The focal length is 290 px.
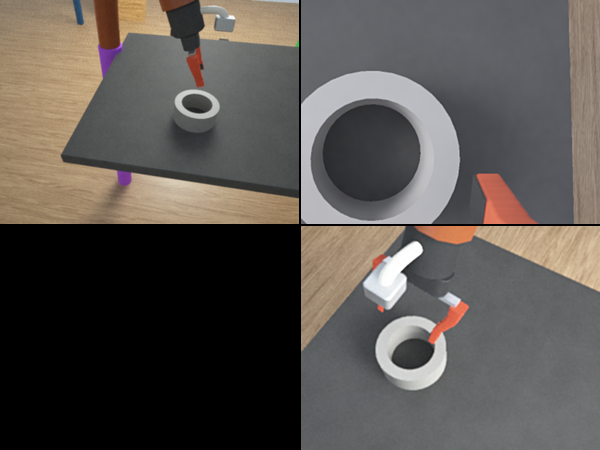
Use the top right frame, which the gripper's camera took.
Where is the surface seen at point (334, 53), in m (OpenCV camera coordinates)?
(-0.090, -0.045, 0.217)

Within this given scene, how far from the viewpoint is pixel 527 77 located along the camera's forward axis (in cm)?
26.1

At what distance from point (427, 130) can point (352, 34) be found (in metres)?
0.101

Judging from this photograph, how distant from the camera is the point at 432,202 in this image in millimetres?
184

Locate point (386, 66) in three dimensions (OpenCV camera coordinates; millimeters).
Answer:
(-50, -36, 228)

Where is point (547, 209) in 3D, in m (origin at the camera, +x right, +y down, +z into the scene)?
(0.082, 0.083, 0.260)

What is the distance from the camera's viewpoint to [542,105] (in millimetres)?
264

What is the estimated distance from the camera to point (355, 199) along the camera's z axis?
214 mm

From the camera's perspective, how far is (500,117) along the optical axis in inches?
9.93

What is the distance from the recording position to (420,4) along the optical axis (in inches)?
9.38

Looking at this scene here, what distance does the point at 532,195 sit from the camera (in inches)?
10.11

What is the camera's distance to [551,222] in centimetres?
26.1

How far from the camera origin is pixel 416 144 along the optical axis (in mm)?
231
